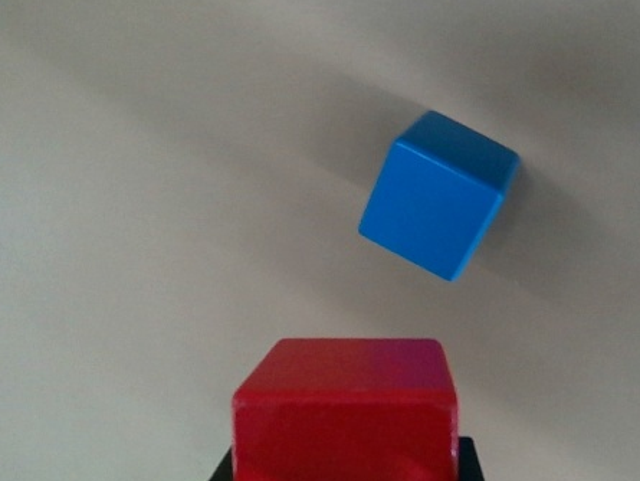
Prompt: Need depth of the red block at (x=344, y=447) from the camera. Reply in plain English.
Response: The z-distance from the camera to the red block at (x=344, y=447) is 12.2 centimetres.

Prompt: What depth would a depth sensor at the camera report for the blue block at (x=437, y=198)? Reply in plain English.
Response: In this image, the depth of the blue block at (x=437, y=198) is roughly 22.7 centimetres.

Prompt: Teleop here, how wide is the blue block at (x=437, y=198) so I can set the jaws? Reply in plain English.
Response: The breadth of the blue block at (x=437, y=198) is about 4.9 centimetres.

